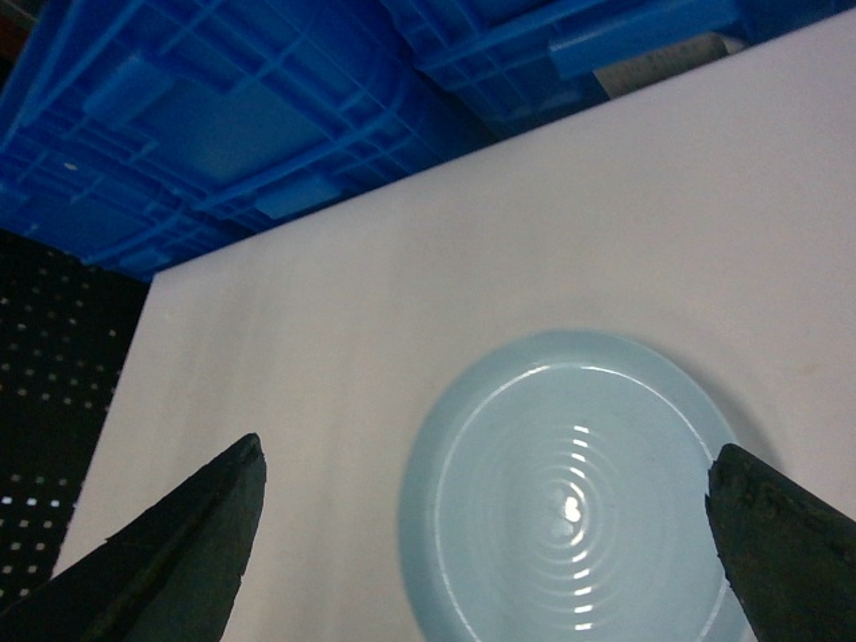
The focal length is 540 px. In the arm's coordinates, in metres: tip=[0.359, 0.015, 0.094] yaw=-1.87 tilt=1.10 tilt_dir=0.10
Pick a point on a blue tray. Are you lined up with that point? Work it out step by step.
Blue tray: pixel (574, 495)
Spot straight below the gripper: (707, 528)
Offset right in the picture ~ -0.058 m
Offset up in the picture ~ 0.018 m
Picture right, in the arm's axes = (cos(yaw), sin(yaw)) = (cos(-1.87), sin(-1.87)) = (-0.295, -0.956)
Picture up, in the arm's axes = (-sin(yaw), cos(yaw)) = (0.956, -0.295)
Move = offset right * picture right + offset up * picture up = -0.058 * (-0.295, -0.956) + 0.018 * (0.956, -0.295) = (0.034, 0.050) m
New position = tip + move = (0.359, 0.015) + (0.034, 0.050) = (0.393, 0.065) m
Distance to move = sqrt(0.034**2 + 0.050**2) = 0.060 m
Lined up (within 0.02 m)? 0.060 >= 0.02, so no
